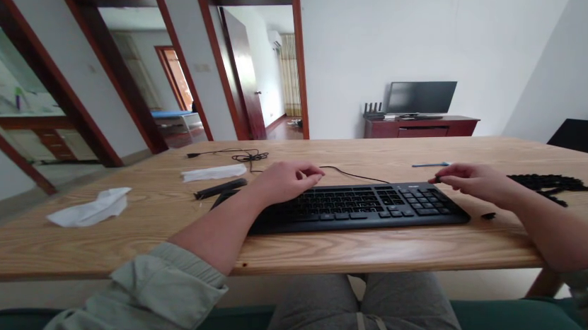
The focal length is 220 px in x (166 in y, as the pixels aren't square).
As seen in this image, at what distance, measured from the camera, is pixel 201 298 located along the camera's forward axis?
20.9 centimetres

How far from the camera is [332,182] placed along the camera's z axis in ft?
1.578

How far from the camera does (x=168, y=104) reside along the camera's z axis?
23.613ft

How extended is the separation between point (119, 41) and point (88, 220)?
703.0 cm

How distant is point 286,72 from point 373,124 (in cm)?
409.1

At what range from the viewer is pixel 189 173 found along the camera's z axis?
0.595 m

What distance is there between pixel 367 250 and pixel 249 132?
3.119m

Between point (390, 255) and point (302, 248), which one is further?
point (302, 248)

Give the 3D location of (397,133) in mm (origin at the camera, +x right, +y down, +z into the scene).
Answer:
(1121, -449, 2278)

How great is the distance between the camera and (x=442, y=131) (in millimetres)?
2267

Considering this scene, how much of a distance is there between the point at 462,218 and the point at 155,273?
408mm

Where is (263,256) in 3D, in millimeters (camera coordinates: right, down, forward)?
(-40, 160, 280)

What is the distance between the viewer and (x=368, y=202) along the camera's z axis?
366mm

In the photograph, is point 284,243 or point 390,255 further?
point 284,243

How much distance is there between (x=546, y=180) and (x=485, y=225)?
300 mm

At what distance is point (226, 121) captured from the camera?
2.853 m

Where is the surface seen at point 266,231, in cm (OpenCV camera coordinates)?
(-3.9, 13.4, 32.5)

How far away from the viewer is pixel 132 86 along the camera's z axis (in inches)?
117.74

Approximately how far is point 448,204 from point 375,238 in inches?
6.21

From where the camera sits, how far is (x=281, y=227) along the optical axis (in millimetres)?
330
